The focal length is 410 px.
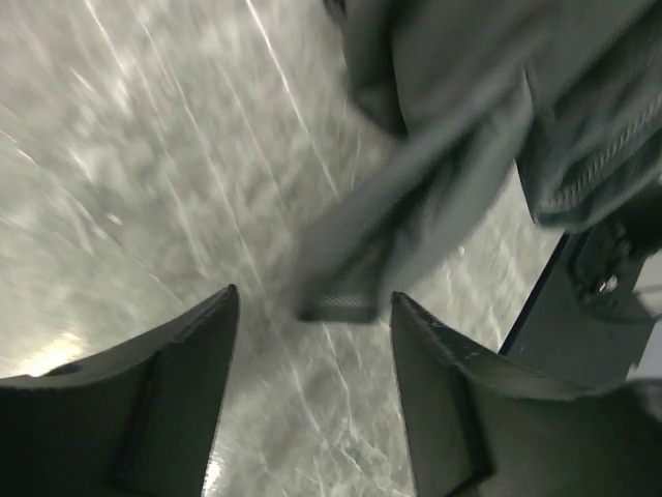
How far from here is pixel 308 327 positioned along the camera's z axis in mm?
258

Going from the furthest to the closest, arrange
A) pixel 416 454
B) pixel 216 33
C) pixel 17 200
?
pixel 216 33, pixel 17 200, pixel 416 454

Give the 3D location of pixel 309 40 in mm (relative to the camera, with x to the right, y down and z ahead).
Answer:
(-15, -163, 312)

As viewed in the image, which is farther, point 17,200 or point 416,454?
point 17,200

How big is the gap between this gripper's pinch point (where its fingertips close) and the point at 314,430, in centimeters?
13.2

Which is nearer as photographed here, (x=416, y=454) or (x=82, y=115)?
(x=416, y=454)

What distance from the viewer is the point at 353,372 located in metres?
0.263

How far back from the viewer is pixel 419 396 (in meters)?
0.102

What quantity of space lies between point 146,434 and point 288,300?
0.589ft

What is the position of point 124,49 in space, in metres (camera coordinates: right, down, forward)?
(-0.130, -0.128, 0.254)

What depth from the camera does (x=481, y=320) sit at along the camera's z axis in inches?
12.35

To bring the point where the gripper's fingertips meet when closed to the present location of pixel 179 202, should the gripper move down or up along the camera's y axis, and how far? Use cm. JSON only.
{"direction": "up", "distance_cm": 4.7}

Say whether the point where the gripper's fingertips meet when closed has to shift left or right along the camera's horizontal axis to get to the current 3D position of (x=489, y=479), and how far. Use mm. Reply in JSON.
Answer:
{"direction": "right", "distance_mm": 31}

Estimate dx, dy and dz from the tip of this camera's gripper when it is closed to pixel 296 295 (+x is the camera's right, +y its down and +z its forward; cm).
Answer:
(-1.5, 1.0, 10.6)

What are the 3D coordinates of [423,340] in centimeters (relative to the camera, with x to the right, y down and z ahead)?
(2.3, 2.2, 9.8)

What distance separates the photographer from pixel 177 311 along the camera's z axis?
0.754 ft

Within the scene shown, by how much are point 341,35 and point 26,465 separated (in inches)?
13.53

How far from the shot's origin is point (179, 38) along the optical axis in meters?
0.269

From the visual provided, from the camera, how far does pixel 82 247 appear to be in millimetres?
219

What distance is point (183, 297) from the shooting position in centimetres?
23.3

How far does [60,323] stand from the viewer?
0.207 meters

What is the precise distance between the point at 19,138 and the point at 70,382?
0.714 ft

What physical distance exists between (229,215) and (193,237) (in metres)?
0.026

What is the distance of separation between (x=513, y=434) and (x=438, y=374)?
3.4 centimetres

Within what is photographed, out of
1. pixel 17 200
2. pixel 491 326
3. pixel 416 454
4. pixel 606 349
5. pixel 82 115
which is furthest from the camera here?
pixel 606 349

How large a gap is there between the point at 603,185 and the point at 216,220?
20.0 centimetres
